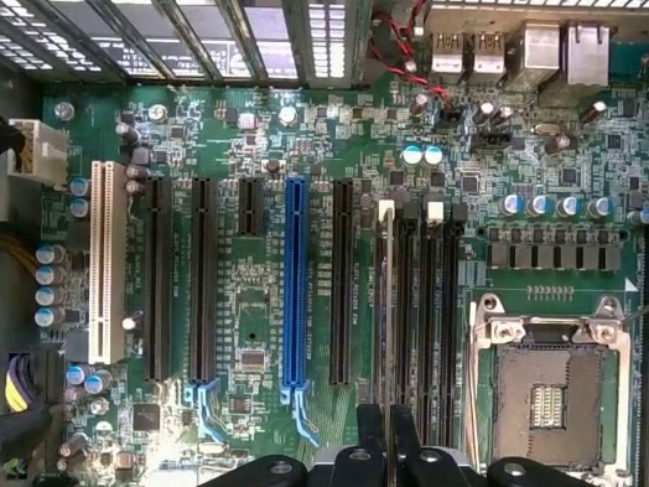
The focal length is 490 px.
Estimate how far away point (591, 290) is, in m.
0.224
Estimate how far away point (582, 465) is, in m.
0.222
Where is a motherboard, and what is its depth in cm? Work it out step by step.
Pixel: (275, 259)
Edge pixels: (38, 310), (643, 290)
Size in the image = √((643 - 38)² + (310 - 290)²) = 605 px
Real size ≈ 27.2 cm
Depth = focal length × real size / size in the image = 490 × 27.2 / 605 = 22.0 cm
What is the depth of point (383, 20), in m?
0.192
